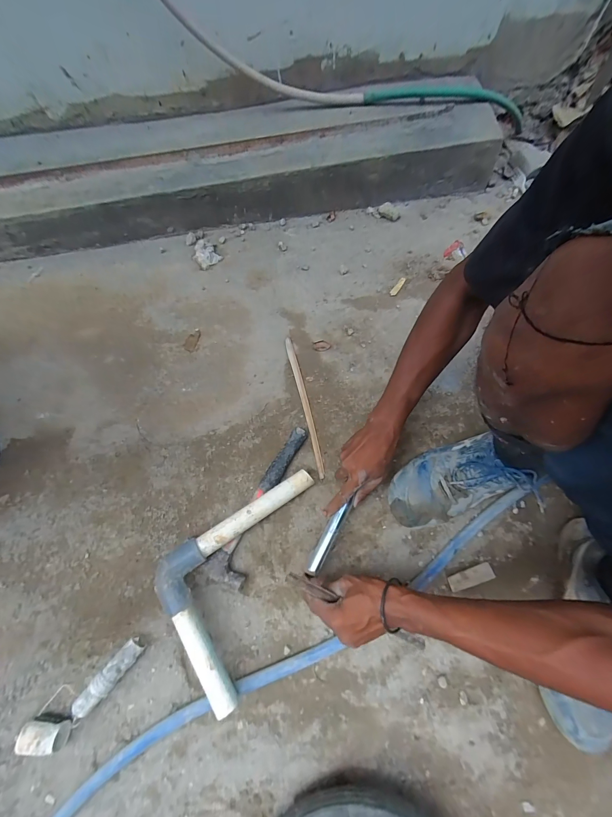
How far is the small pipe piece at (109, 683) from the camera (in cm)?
44.8
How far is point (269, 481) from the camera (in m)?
0.52
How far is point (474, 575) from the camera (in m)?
0.49
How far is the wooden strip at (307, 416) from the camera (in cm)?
61.2
